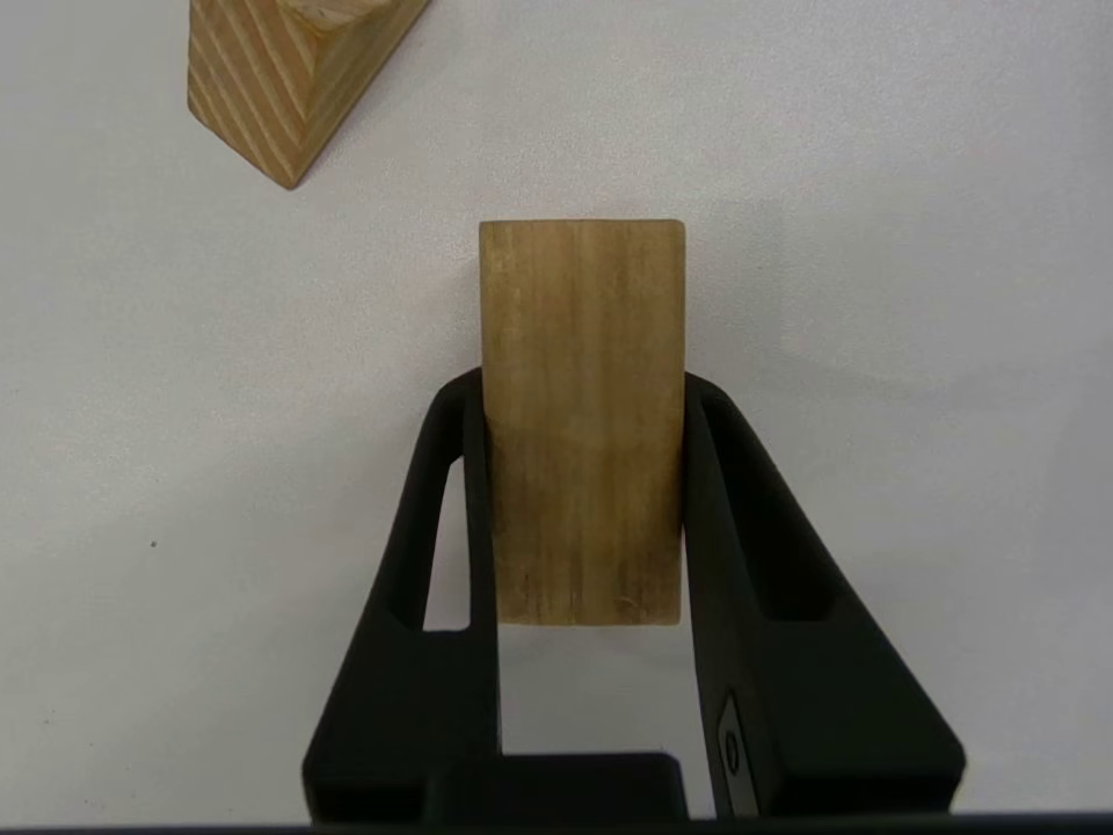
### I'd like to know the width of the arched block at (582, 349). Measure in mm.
28 millimetres

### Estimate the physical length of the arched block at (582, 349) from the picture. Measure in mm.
59 millimetres

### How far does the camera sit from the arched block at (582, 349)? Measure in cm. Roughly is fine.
10 centimetres

